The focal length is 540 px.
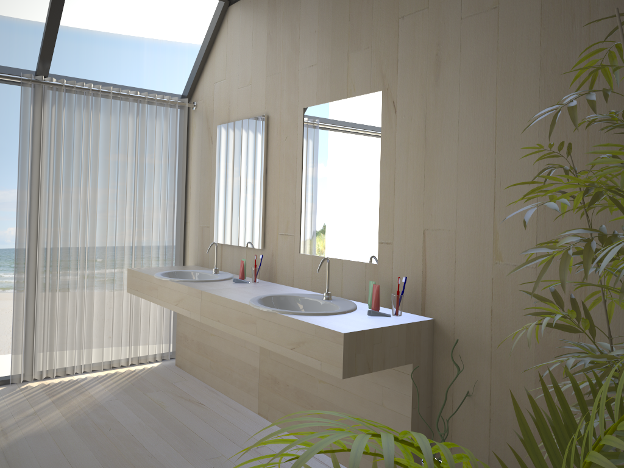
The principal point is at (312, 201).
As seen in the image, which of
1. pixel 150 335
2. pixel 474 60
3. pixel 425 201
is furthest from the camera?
pixel 150 335

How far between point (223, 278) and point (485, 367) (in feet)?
5.90

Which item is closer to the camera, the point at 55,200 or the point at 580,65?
the point at 580,65

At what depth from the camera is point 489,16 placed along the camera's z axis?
2.21m

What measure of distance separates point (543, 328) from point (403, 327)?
1.02m

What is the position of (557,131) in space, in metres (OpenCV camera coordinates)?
(0.90, -0.26, 1.97)

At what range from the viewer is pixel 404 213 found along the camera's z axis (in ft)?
8.35

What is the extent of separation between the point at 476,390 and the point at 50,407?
2543 millimetres

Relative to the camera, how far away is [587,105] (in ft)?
6.19

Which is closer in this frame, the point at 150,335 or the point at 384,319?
the point at 384,319

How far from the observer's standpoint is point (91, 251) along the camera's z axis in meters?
3.90

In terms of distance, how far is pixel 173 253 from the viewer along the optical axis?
4.24 metres

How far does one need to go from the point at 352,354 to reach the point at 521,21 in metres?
1.45

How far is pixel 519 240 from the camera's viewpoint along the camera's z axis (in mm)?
2074

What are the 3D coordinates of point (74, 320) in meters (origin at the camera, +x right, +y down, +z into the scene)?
(-1.68, 0.84, 3.81)

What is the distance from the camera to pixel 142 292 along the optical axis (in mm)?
3720

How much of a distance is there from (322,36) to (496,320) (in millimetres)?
1826

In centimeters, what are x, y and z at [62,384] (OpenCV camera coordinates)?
(-171, 125, 369)

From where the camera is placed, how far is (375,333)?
216 centimetres

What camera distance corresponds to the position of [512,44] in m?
2.13

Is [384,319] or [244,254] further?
[244,254]

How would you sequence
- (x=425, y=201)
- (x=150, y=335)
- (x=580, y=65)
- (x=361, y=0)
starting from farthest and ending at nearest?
(x=150, y=335) → (x=361, y=0) → (x=425, y=201) → (x=580, y=65)

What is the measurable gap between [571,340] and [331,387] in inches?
48.8
